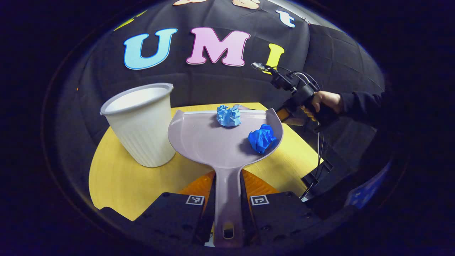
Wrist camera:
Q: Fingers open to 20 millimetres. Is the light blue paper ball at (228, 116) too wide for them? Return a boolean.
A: true
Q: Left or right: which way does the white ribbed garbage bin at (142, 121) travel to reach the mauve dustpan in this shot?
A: right
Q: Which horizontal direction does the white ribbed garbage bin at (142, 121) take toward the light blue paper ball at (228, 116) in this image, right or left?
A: right
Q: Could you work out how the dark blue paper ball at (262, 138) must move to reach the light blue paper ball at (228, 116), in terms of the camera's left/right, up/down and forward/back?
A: 48 millimetres left / 39 millimetres up / 32 millimetres forward
